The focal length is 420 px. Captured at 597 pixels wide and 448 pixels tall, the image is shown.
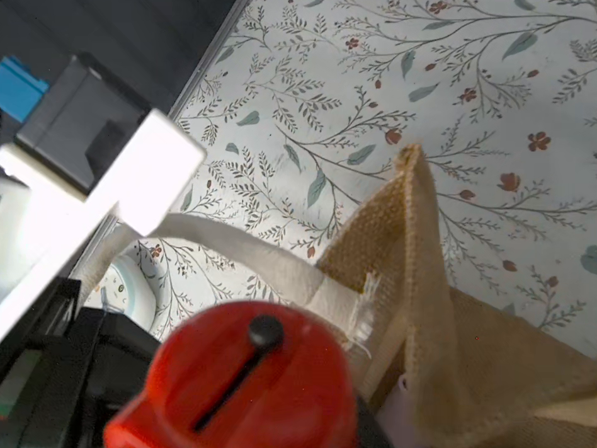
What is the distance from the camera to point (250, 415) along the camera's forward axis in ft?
0.218

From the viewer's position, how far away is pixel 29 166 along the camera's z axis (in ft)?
0.342

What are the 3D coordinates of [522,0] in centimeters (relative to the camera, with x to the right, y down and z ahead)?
(21.4, -20.2, 41.2)

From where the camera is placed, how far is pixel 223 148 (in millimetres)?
503

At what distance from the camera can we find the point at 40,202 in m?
0.118

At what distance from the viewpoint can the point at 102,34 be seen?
499 mm

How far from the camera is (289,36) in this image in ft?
1.705

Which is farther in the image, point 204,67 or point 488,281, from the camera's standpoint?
point 204,67

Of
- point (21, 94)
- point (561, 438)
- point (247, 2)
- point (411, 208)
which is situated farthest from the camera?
point (247, 2)

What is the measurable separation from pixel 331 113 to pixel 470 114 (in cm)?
13.6

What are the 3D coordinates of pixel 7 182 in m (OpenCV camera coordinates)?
(-0.088, -0.012, 0.118)

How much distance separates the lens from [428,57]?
43.4 centimetres

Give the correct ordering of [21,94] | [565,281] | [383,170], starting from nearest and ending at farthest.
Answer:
[21,94], [565,281], [383,170]

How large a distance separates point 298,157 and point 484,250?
197 millimetres

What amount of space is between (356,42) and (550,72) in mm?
192

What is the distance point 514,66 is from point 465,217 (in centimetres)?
14.3

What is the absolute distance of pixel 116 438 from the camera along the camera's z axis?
6.2 cm

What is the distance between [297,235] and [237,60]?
0.257m

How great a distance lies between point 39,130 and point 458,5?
0.449 meters

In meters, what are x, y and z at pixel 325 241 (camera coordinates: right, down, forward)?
(0.023, 0.013, 0.414)

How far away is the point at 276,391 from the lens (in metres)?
0.070

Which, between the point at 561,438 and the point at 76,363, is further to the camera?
the point at 561,438

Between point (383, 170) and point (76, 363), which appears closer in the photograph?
point (76, 363)
